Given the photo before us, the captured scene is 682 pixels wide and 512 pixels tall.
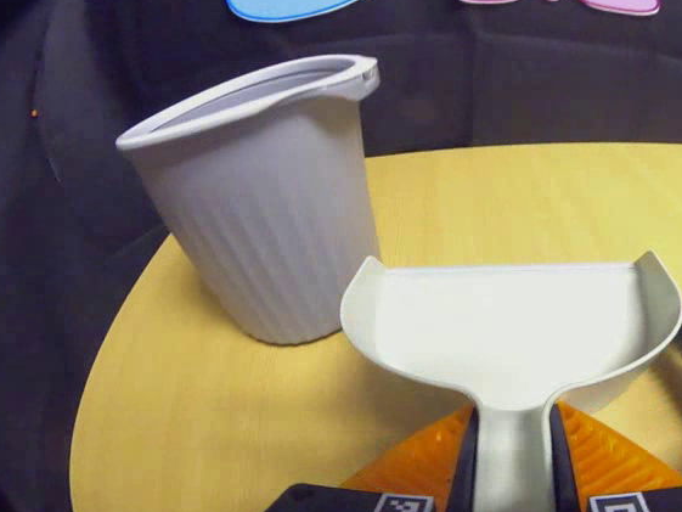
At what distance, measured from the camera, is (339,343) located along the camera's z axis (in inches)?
13.20

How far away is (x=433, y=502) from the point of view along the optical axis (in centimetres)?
6.9

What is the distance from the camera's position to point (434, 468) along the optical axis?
9.2cm

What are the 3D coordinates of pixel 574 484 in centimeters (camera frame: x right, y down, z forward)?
(5.2, 6.7, 6.9)

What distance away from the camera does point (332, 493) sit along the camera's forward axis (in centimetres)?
7.8

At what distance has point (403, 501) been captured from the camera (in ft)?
0.233

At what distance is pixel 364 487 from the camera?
8.9 centimetres

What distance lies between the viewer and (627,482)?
0.203 feet

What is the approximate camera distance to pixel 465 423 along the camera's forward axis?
115 millimetres

